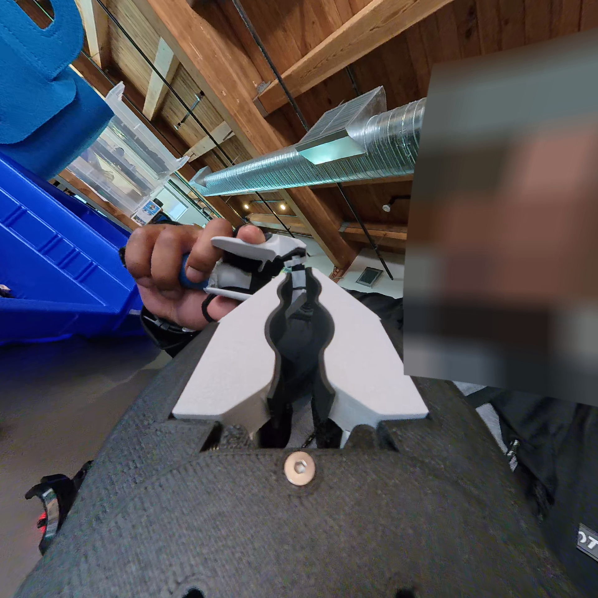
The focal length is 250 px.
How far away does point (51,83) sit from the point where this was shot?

Roughly 35.4 centimeters.

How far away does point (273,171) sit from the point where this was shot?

Roughly 318.3 centimeters.

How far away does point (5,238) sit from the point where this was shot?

Roughly 26.1 centimeters.

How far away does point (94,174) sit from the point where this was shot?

Roughly 129.7 centimeters.

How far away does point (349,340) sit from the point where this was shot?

Roughly 8.6 centimeters.

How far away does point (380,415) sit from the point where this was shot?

Roughly 6.4 centimeters.

